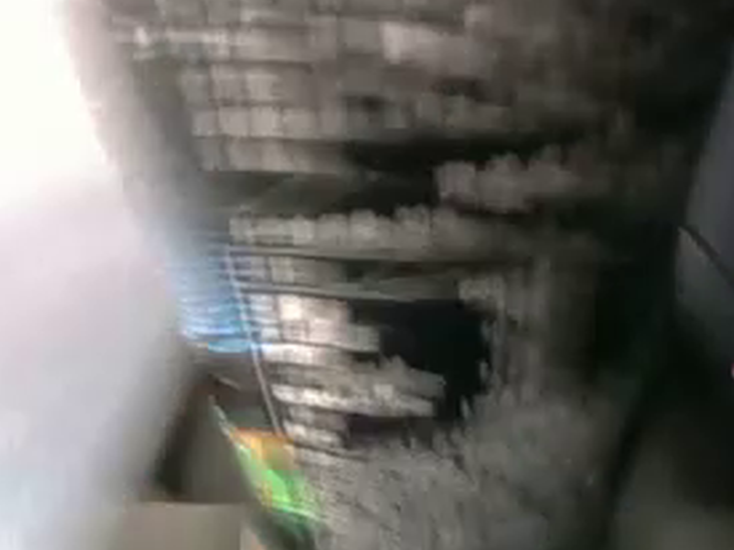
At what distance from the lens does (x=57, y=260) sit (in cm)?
21.2

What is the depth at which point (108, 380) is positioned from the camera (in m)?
0.19

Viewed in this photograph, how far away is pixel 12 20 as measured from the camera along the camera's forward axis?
28.0cm

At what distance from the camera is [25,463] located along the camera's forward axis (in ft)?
0.59

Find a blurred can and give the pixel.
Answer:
(380,321)

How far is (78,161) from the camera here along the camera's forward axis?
234 millimetres

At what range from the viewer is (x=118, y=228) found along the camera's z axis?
21.9cm

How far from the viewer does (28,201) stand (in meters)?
0.23

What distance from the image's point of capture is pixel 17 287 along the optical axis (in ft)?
0.69
